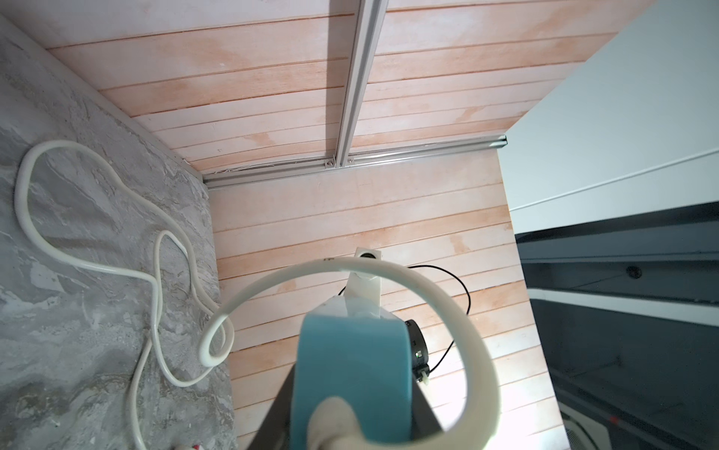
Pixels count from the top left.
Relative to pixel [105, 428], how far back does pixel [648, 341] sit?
1702 mm
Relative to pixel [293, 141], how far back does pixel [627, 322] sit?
1452 mm
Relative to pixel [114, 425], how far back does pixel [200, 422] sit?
167 mm
